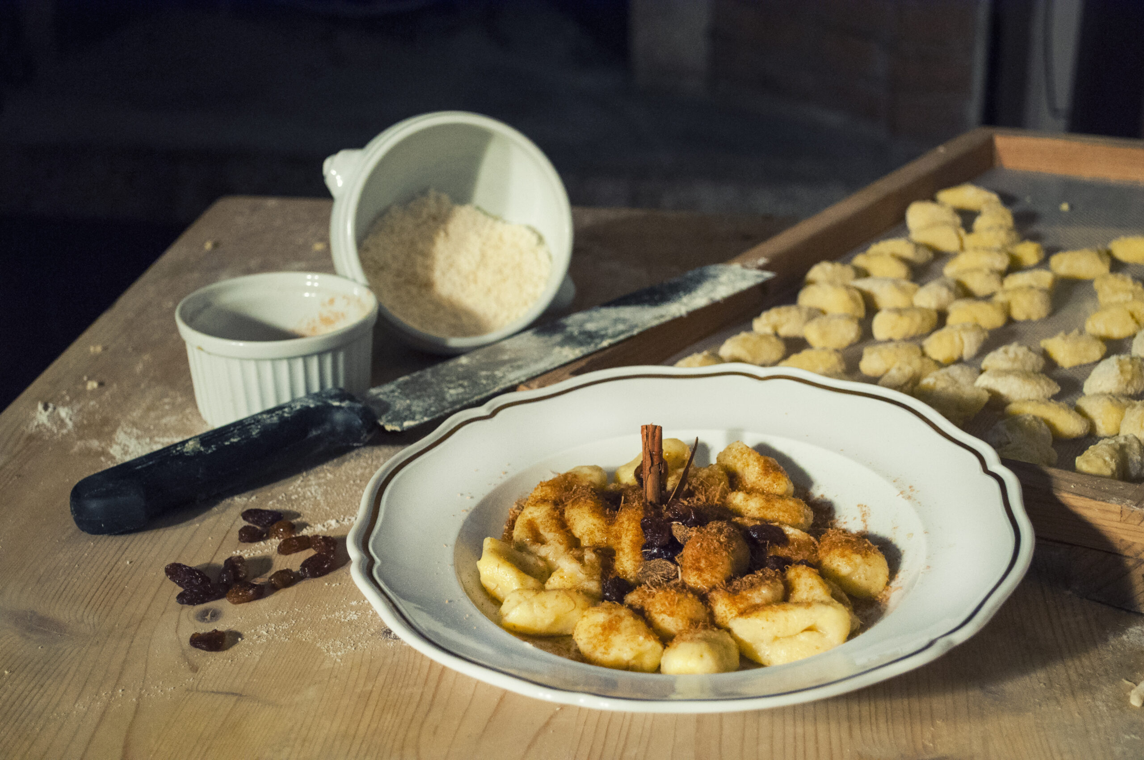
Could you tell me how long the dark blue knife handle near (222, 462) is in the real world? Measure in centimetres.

Approximately 12.0 cm.

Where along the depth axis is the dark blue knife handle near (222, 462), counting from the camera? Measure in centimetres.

Approximately 57.7 cm.

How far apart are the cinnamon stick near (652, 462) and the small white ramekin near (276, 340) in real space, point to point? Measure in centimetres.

Approximately 21.9 cm.

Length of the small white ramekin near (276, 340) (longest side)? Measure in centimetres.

Approximately 8.1 cm.

